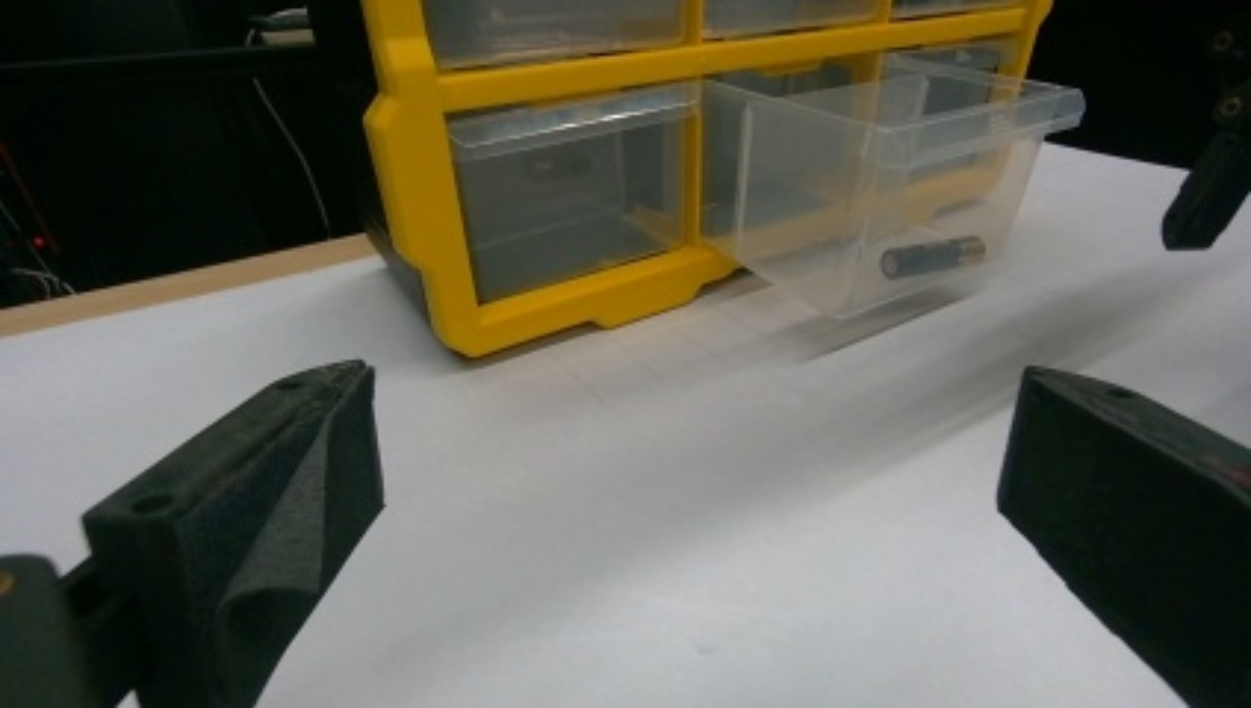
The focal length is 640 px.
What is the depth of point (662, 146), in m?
0.295
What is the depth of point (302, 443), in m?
0.075
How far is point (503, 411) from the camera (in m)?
0.261
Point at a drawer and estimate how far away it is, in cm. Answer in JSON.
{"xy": [863, 210], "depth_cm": 24.5}
